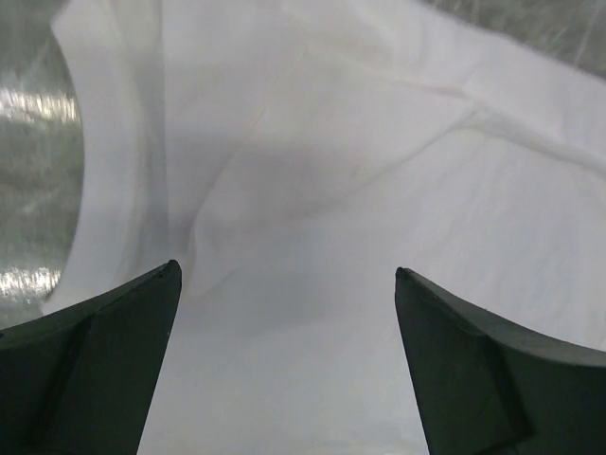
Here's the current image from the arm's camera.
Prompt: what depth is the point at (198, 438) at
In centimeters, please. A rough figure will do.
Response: About 26 centimeters.

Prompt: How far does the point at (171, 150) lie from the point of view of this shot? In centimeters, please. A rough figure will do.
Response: It's about 22 centimeters away.

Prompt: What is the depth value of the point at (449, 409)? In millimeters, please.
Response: Somewhere near 95 millimeters.

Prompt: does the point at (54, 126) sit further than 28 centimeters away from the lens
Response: no

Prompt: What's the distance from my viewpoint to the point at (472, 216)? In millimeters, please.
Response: It's roughly 333 millimeters from the lens.

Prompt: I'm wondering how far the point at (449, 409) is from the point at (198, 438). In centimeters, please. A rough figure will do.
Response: My estimate is 22 centimeters.

